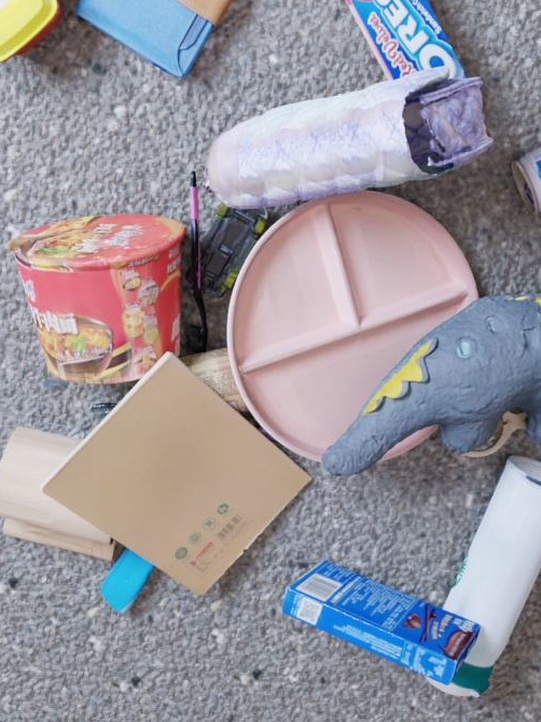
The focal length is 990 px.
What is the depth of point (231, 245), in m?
0.82
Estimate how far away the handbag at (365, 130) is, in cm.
74.2
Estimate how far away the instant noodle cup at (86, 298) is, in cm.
79.9
